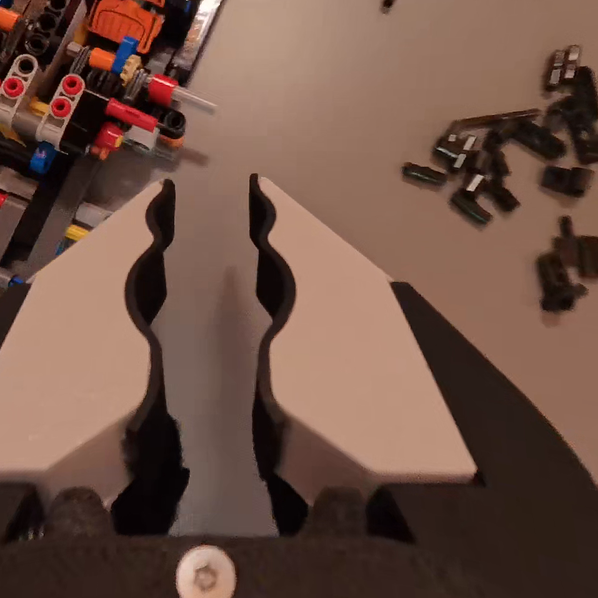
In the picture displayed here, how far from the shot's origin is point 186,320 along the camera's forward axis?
180 millimetres

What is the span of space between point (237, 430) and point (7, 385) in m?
0.119

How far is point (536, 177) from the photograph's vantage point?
21.1cm

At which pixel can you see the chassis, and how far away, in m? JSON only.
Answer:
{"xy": [93, 20], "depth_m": 0.157}

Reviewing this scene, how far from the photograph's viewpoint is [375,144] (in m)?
0.197

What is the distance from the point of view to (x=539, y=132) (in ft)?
0.682

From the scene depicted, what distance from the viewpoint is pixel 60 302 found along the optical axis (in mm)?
83

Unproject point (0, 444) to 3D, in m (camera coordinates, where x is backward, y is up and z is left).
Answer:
(-0.063, -0.019, 0.039)

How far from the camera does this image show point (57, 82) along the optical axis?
150 millimetres

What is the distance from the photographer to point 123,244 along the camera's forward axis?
0.098m

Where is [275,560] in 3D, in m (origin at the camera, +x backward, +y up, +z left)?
(-0.055, -0.026, 0.003)

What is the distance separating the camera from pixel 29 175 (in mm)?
160
